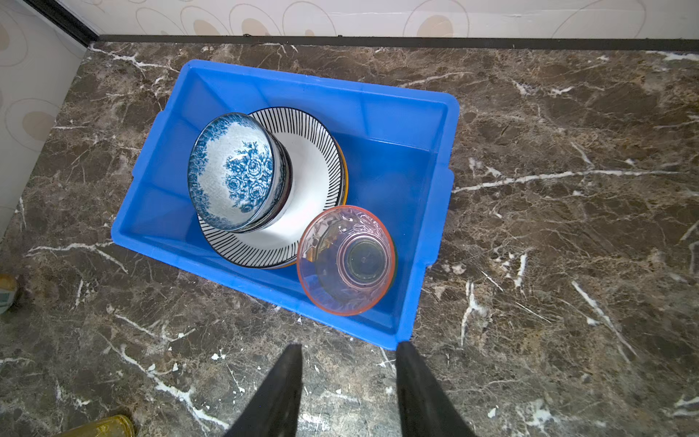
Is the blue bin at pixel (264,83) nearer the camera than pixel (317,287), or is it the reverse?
Pixel (317,287) is nearer the lens.

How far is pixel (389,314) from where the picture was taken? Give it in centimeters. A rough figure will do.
I'd say 31 centimeters.

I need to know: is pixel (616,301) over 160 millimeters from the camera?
yes

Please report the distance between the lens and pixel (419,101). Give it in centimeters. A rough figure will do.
About 26 centimeters from the camera.

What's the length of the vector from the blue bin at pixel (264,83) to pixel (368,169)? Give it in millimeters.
It comes to 171 millimeters.

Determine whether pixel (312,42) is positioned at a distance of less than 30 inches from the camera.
yes

